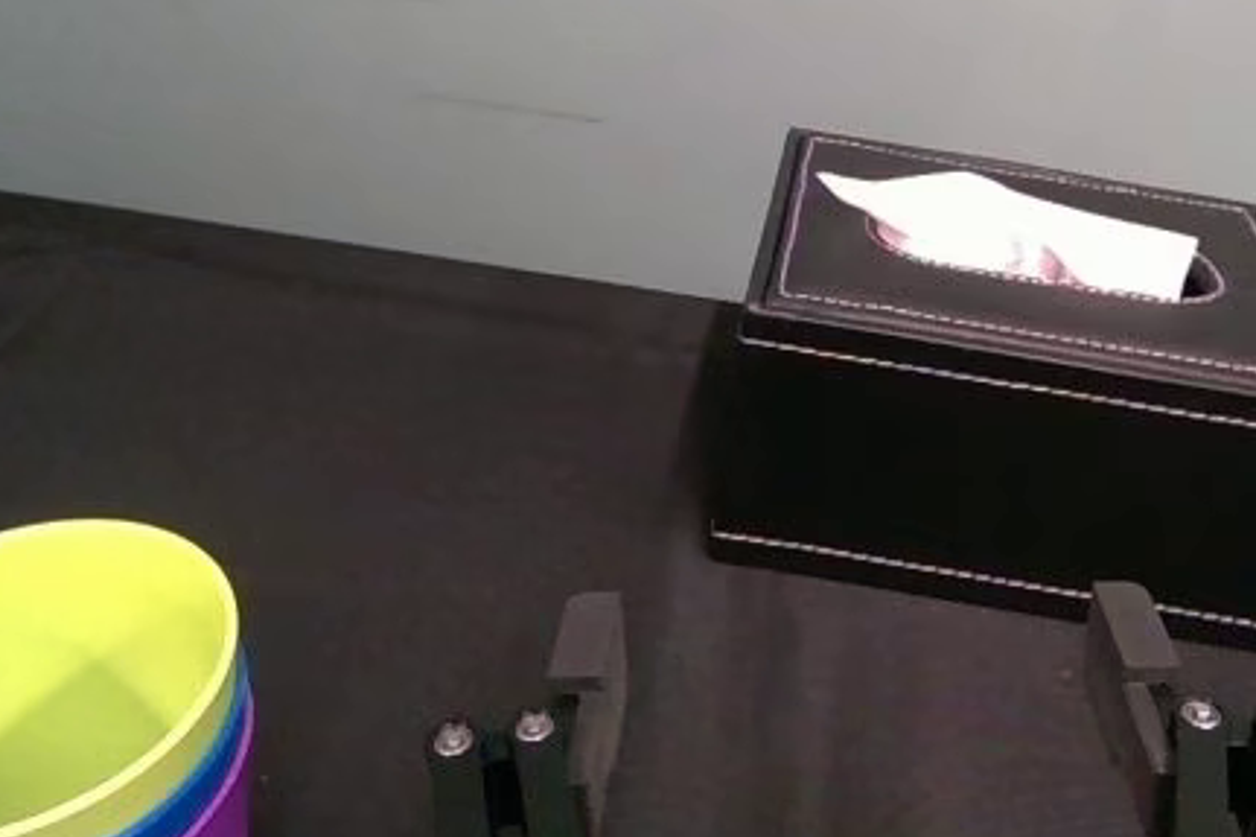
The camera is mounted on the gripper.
**Question:** How far off is the white tissue from whoever took this picture? Round it.
**Answer:** 36cm

**Question:** What would a ruler say the white tissue is, lengthwise? Round it.
**Answer:** 11cm

